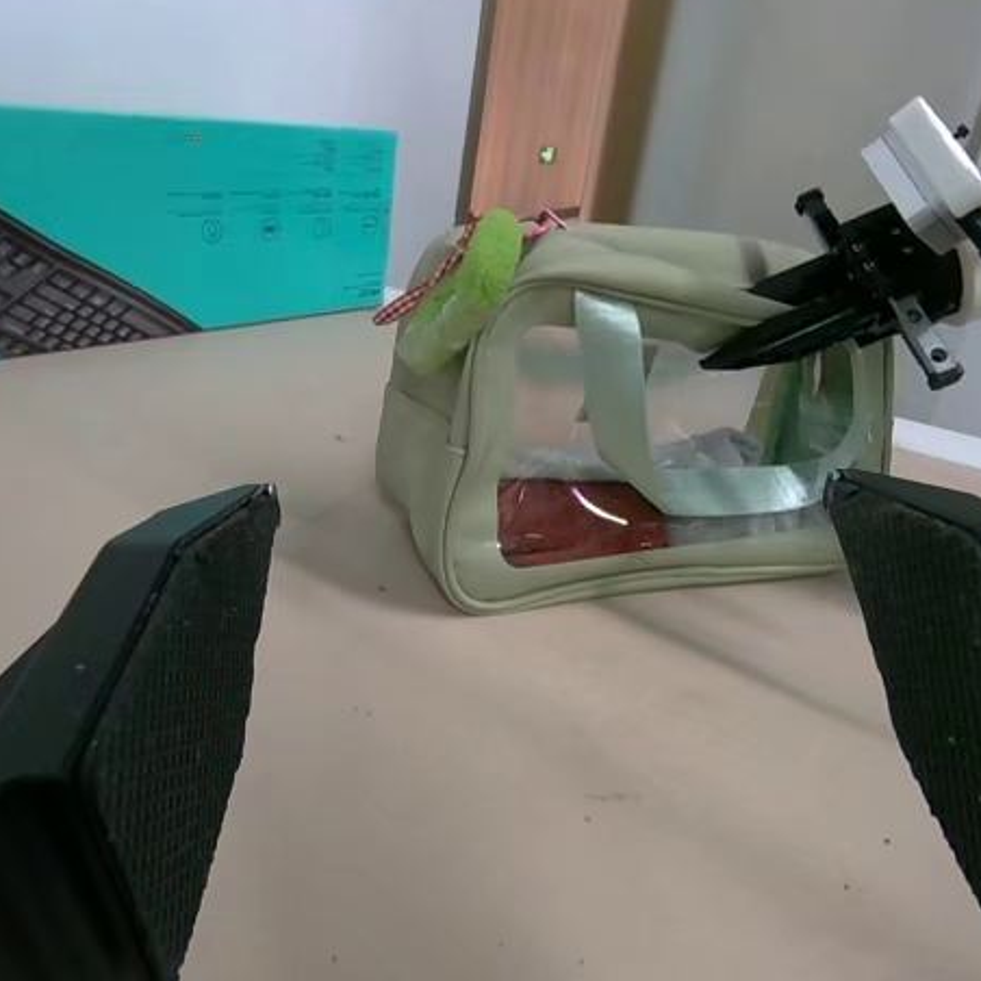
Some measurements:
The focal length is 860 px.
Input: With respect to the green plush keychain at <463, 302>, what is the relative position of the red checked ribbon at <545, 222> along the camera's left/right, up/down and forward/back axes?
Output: Right 3.4cm; up 4.0cm; forward 3.3cm
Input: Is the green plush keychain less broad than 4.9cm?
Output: Yes
